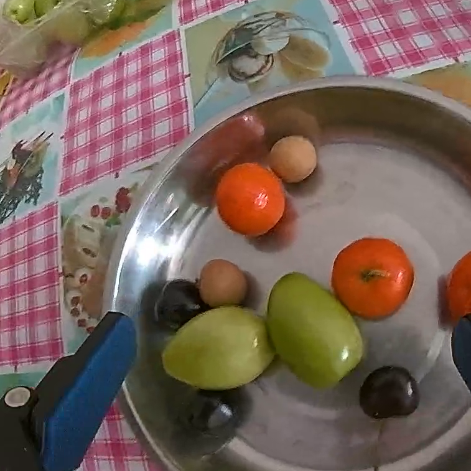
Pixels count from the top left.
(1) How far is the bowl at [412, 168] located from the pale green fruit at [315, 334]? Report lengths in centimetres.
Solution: 10.3
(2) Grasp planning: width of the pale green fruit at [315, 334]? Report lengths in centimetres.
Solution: 3.6
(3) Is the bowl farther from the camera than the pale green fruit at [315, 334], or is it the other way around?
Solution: bowl
